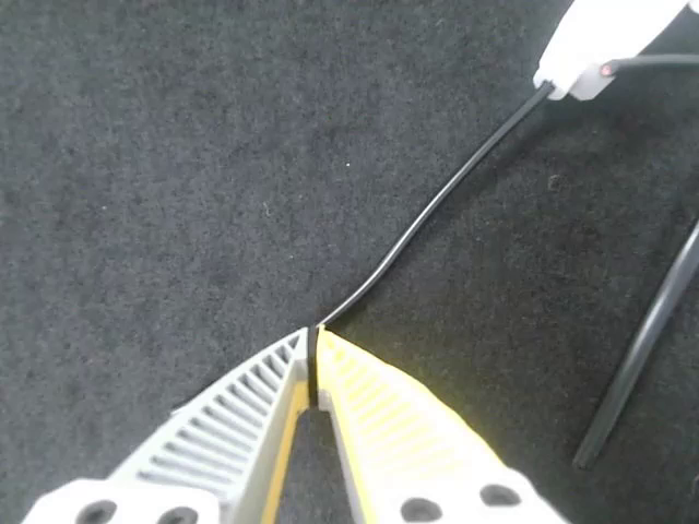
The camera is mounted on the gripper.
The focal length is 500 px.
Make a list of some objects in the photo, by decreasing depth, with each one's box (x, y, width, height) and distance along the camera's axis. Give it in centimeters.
thick black cable: [573, 221, 126, 247], 13.7 cm
white plastic connector: [534, 0, 153, 100], 12.2 cm

